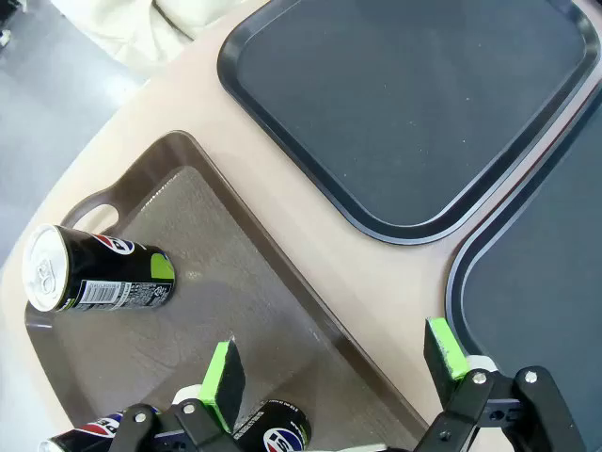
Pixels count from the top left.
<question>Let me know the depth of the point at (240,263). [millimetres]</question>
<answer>253mm or so.</answer>
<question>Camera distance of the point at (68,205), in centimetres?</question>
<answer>That's 29.9cm.</answer>
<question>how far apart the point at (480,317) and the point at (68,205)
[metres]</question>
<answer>It comes to 0.398m.</answer>
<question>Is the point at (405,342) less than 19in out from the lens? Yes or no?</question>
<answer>yes</answer>
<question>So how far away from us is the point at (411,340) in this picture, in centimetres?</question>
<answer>Close to 22.6cm.</answer>
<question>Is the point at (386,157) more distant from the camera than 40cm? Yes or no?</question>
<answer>no</answer>
